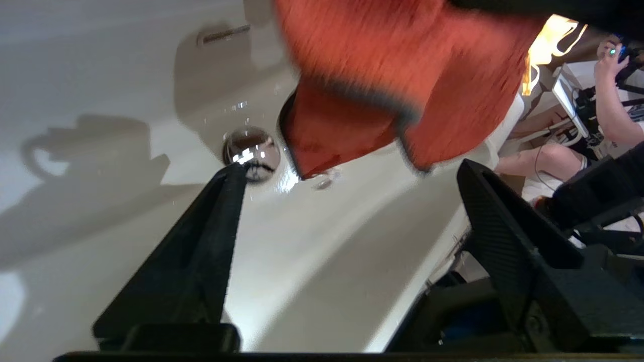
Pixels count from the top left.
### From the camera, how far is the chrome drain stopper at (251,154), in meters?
Approximately 0.405 m.

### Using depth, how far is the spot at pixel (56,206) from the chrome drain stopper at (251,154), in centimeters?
I'd say 19.8 cm.

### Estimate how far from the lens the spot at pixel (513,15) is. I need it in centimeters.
Estimated at 12.1 cm.

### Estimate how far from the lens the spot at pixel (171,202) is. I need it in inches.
Its depth is about 13.3 in.

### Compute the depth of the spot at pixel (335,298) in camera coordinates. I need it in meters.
I'd say 0.393 m.

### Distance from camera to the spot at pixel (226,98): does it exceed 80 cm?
no

